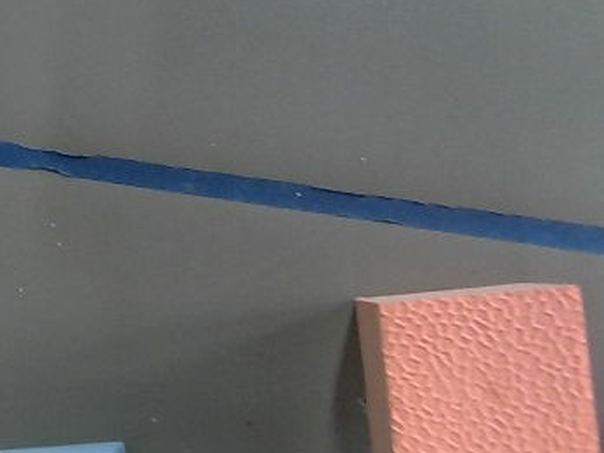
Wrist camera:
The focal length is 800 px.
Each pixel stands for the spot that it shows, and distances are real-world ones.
how far apart point column 584, row 290 and point column 563, row 438
A rough figure will do. Reply in plain English.
=> Straight-line distance, point column 584, row 290 to point column 563, row 438: 0.08 m.
Is point column 563, row 438 set back farther from the camera than point column 30, row 144?
=> Nope.
Which would the camera see as farther away: point column 516, row 405 or point column 584, row 290? Use a full sentence.
=> Given point column 516, row 405 and point column 584, row 290, the farther one from the lens is point column 584, row 290.
